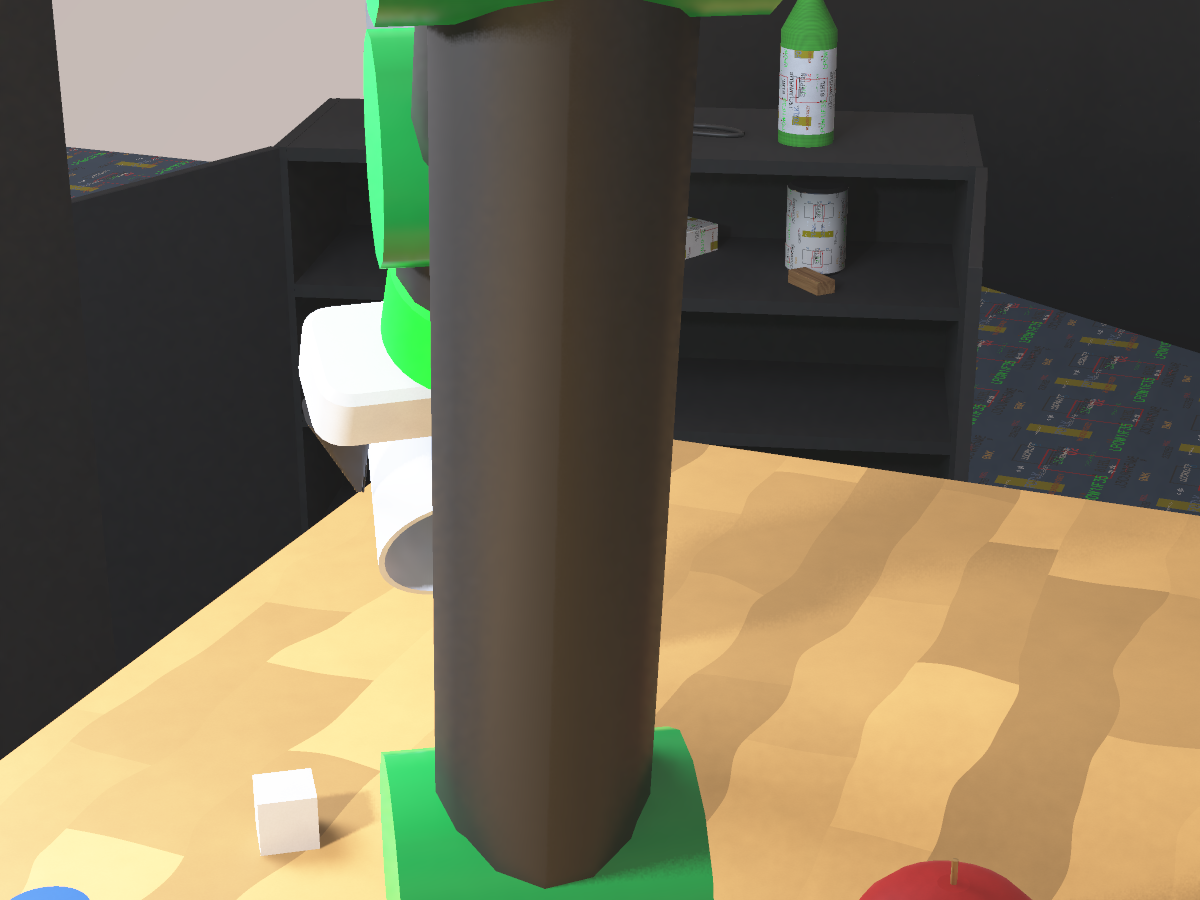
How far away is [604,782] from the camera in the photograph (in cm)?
64.5

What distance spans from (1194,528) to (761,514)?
26.4 centimetres

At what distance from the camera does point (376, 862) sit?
929 millimetres

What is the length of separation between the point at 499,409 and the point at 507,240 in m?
0.052

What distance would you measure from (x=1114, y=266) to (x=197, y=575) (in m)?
2.663

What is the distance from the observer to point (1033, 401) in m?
4.154

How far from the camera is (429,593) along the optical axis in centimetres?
100.1

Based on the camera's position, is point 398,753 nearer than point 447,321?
No

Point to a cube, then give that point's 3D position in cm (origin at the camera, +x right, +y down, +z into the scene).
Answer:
(286, 811), at (-14.0, 16.1, 92.9)

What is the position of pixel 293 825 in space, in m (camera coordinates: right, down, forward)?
(-0.137, 0.168, 0.932)

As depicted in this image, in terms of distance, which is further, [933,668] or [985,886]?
[933,668]

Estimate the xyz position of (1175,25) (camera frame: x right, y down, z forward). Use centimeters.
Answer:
(118.7, -87.6, 428.9)

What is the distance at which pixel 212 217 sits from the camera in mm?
2406

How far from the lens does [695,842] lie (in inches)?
26.45

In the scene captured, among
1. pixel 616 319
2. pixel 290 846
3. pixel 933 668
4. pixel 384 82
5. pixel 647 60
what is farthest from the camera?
pixel 933 668

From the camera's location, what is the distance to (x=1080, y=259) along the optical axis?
463.0cm

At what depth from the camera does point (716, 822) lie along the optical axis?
3.150 feet

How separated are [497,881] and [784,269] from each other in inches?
77.94
